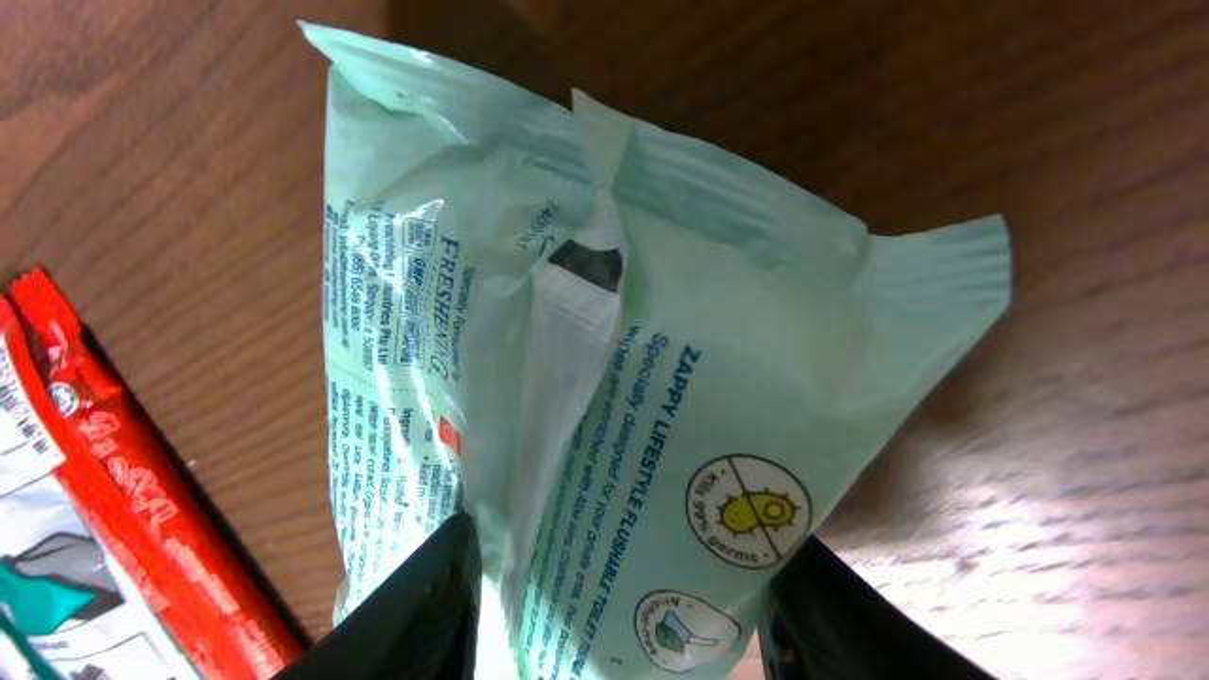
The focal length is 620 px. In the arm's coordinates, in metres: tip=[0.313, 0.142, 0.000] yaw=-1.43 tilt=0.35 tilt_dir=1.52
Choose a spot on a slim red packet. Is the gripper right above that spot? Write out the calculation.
Slim red packet: at (119, 478)
Spot straight below the gripper: (597, 562)
Error right in the picture: about -0.117 m
Error up in the picture: about -0.014 m (as if seen from straight overhead; perspective puts the point's pixel above the landing spot)
Picture right, in the arm's axes = (cos(yaw), sin(yaw)) = (cos(-1.43), sin(-1.43)) = (0.140, -0.990)
Picture up, in the arm's axes = (-sin(yaw), cos(yaw)) = (0.990, 0.140)
Move = error right * picture right + error up * picture up = -0.117 * (0.140, -0.990) + (-0.014) * (0.990, 0.140) = (-0.030, 0.114) m
New position = tip + move = (0.313, 0.142) + (-0.030, 0.114) = (0.283, 0.256) m
Length of the move = sqrt((-0.030)^2 + 0.114^2) = 0.118 m
Lined up (within 0.02 m)? 0.118 >= 0.02, so no
